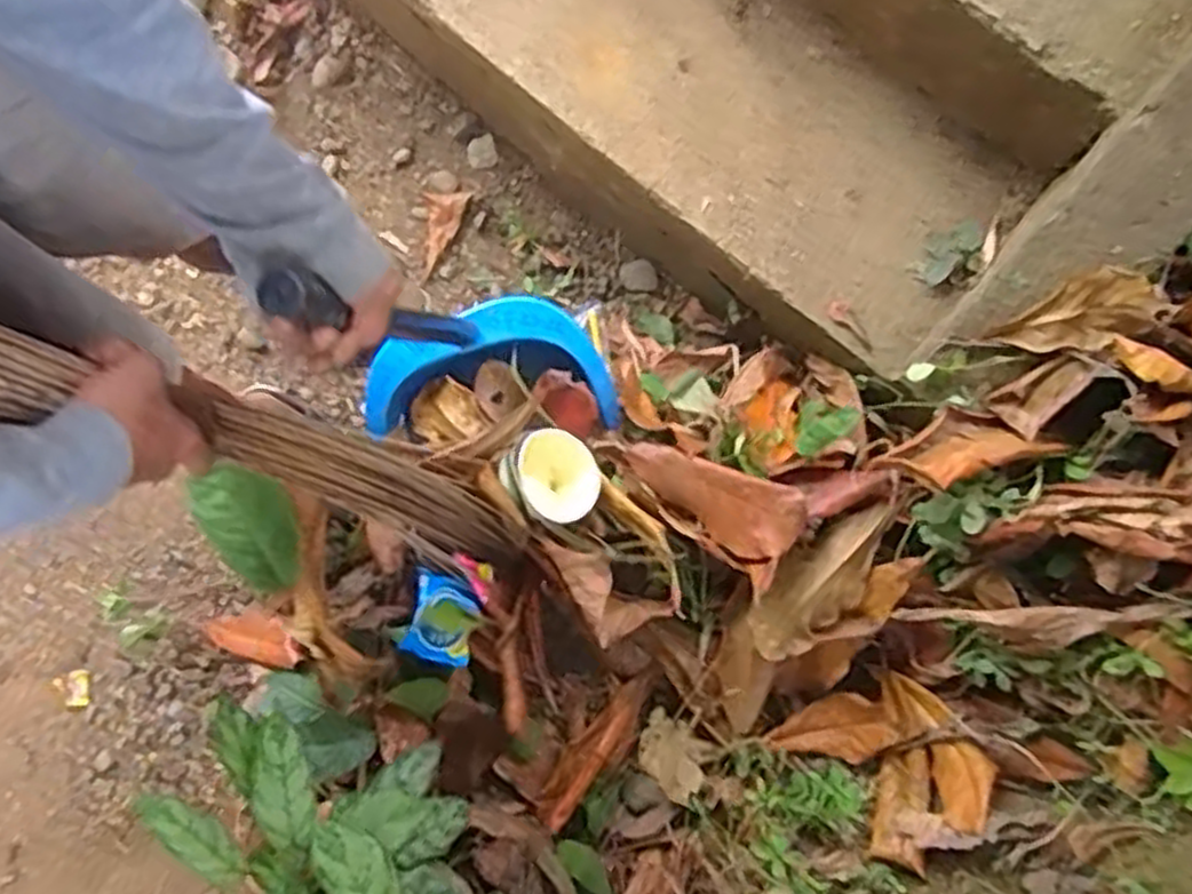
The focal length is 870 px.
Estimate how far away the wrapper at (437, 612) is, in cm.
97.8
